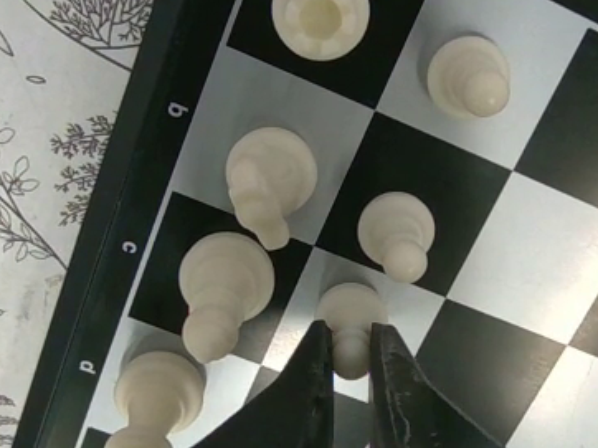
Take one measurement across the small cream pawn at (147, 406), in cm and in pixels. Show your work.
Physical size ≈ 1.9 cm
Opposite edges: (114, 400), (195, 416)
Size in the image = √((195 − 114)² + (416 − 400)²) = 83 px
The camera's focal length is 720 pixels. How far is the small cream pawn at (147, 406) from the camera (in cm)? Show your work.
Distance = focal length × physical size / size in the image = 720 × 1.9 / 83 = 16.5 cm
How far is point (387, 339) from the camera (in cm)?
12.8
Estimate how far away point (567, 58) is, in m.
0.141
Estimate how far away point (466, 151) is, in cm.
14.7
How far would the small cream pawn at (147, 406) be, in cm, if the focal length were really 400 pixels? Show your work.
Distance = focal length × physical size / size in the image = 400 × 1.9 / 83 = 9.2 cm
